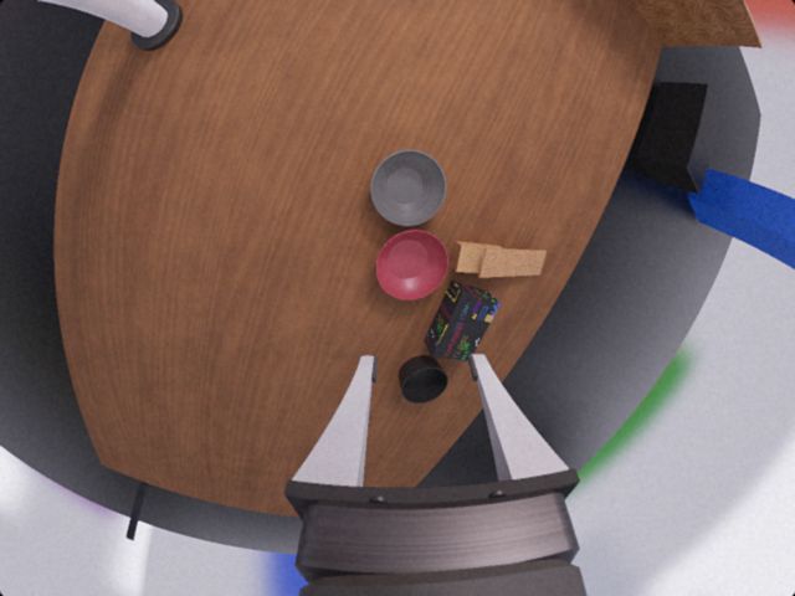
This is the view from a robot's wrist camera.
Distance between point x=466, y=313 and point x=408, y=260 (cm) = 13.6
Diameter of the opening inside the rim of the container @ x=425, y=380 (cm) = 9.4
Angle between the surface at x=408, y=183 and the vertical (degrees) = 90
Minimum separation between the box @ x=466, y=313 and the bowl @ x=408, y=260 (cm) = 3.5
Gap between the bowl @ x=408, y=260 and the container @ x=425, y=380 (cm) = 14.4
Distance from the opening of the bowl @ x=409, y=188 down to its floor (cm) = 2.8
